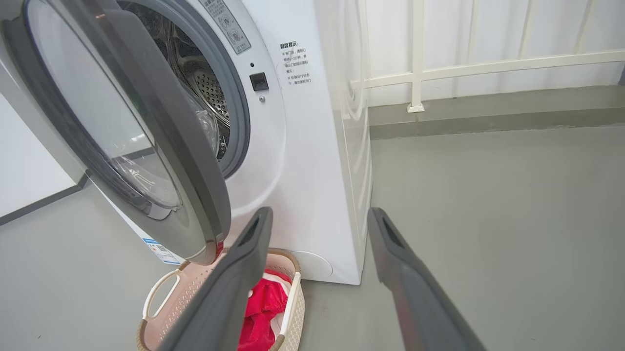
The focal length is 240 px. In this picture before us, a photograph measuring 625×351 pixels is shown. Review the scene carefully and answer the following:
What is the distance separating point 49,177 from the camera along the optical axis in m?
1.185

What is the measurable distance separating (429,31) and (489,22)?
22.5 cm

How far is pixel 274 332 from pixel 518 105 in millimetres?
1167

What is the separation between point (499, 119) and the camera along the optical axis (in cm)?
91.2

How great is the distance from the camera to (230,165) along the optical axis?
1.385 ft

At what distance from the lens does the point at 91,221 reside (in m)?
1.031

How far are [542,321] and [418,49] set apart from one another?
982mm

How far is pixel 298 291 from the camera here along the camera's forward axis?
0.420m

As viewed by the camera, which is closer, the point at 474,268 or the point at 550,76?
the point at 474,268

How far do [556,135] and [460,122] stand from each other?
314 millimetres

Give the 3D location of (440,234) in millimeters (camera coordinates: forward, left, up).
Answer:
(596, -325, -152)

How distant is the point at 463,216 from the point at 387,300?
12.39 inches

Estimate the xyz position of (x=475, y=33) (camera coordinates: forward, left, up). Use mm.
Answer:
(954, -676, 574)

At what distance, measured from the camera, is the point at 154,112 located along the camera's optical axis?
0.669 feet

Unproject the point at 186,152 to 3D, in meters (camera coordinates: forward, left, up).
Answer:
(0.230, 0.119, 0.021)

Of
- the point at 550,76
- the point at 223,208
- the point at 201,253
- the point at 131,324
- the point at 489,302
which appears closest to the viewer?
the point at 223,208

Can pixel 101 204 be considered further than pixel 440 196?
Yes

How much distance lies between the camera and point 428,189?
740 mm

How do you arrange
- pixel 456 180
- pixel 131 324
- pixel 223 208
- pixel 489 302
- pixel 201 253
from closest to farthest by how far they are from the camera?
pixel 223 208, pixel 201 253, pixel 489 302, pixel 131 324, pixel 456 180

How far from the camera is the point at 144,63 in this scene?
18.9 cm

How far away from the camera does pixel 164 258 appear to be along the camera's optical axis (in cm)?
67.8

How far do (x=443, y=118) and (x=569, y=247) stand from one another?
0.628 m

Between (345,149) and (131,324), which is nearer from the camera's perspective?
(345,149)
